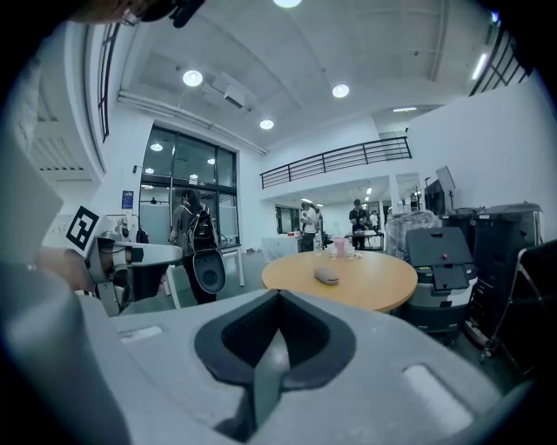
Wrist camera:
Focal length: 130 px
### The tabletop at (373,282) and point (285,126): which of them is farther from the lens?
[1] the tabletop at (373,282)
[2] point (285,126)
2

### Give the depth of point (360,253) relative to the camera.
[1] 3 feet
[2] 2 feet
1

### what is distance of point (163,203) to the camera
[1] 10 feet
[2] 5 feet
1

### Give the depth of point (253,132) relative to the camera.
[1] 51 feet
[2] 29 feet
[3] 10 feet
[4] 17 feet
4

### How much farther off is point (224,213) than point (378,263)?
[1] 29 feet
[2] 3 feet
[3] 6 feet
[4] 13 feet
4

